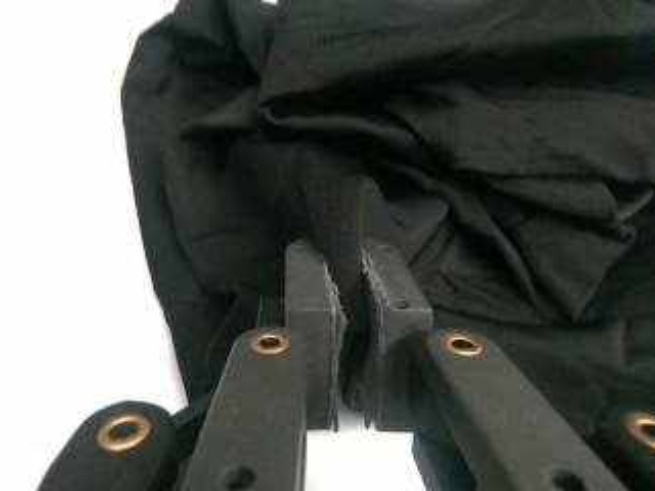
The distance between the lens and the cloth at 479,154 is 13.7 centimeters.
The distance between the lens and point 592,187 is 13.7 centimeters.
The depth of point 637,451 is 5.5 centimeters.
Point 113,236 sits 13.1 centimeters from the camera.
